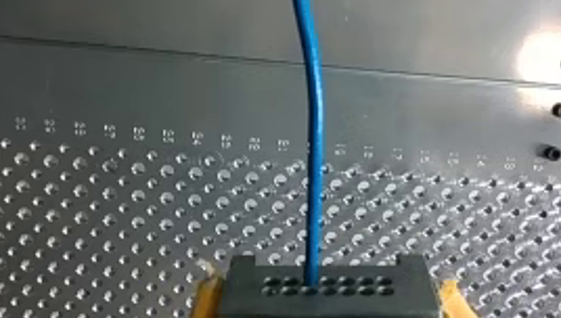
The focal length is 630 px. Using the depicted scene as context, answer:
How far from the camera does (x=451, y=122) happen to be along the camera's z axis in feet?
1.416

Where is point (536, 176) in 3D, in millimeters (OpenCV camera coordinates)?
(181, 12, 437)

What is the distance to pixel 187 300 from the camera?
473mm

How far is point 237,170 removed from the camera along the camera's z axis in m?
0.447

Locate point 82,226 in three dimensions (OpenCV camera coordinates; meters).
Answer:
(-0.142, 0.049, 0.462)

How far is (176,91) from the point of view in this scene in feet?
1.435

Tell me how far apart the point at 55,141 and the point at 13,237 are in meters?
0.080

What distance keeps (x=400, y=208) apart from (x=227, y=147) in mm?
131

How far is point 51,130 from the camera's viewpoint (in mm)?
448

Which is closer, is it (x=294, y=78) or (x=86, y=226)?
(x=294, y=78)

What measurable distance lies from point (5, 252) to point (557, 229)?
403 mm

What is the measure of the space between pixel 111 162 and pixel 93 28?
0.090 meters

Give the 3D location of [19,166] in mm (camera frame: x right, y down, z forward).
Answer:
(-182, 6, 455)

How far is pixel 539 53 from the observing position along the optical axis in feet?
1.372

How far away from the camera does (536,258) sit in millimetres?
450

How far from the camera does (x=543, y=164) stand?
434 mm

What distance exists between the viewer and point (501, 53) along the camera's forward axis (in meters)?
0.420

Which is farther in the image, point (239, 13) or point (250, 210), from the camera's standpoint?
point (250, 210)

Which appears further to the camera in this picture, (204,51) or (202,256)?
(202,256)

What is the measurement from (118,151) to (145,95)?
45 millimetres

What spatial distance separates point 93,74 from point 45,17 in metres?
0.045
